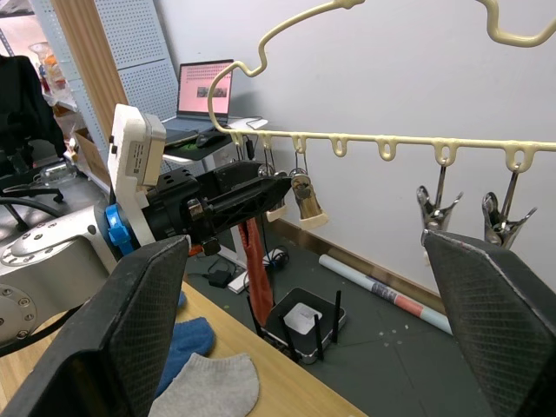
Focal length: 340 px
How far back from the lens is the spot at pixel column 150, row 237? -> About 9.0 inches.
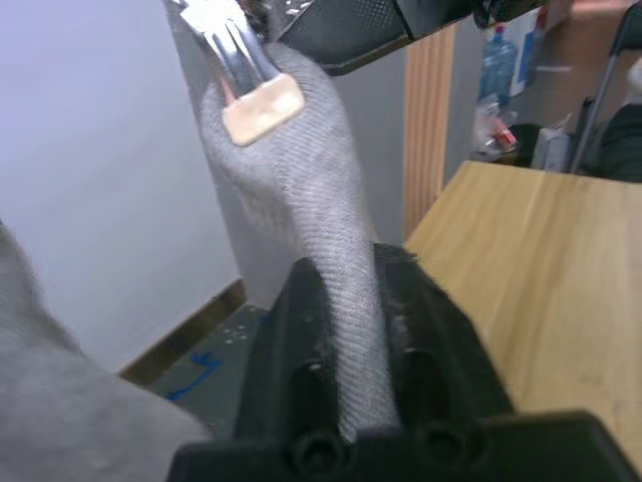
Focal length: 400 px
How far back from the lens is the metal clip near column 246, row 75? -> About 3.8 inches.
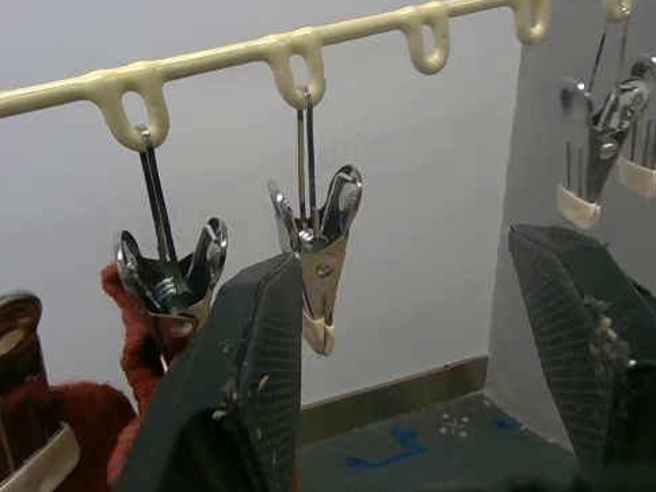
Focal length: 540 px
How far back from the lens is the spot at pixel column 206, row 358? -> About 2.9 inches.
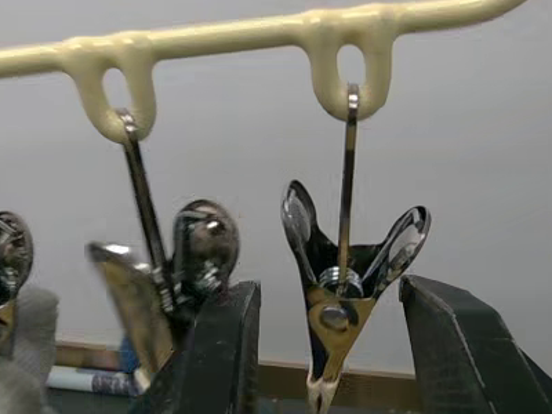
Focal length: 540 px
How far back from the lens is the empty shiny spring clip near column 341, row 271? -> About 4.4 inches.
